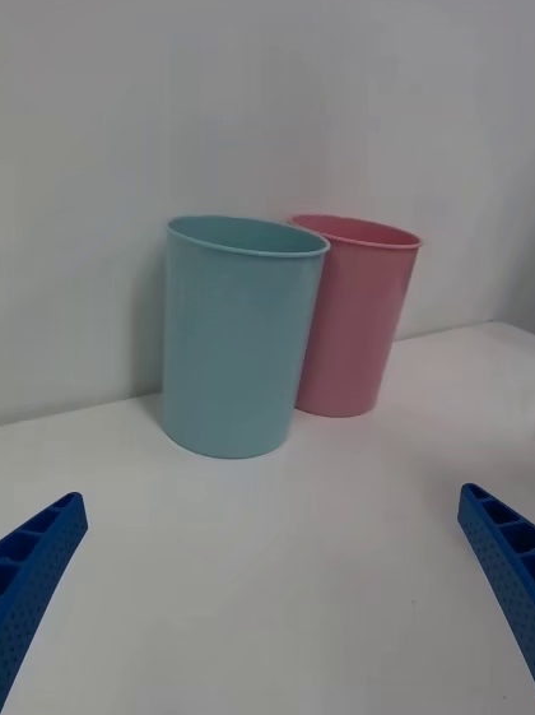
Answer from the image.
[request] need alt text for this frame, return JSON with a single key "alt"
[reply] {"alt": "Gripper view of two tapered bins, one teal and one pink, side by side on a white surface"}
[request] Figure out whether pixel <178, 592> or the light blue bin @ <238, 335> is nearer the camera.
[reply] pixel <178, 592>
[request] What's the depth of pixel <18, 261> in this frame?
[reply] ~47.8 centimeters
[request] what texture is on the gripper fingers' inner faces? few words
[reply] fine dotted texture
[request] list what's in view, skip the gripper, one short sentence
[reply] A teal bin and a pink bin stand on a white surface by a white wall.
